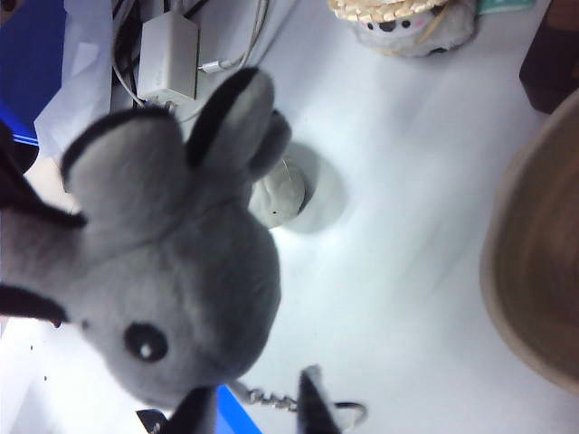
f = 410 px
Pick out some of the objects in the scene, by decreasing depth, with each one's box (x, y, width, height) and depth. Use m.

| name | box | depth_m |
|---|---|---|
| clear plastic bag | [34, 0, 80, 160] | 0.403 |
| white power adapter | [138, 11, 61, 94] | 0.343 |
| white cable | [179, 0, 91, 124] | 0.322 |
| plush toy with straw hat | [327, 0, 149, 57] | 0.208 |
| brown round bowl | [480, 92, 99, 301] | 0.167 |

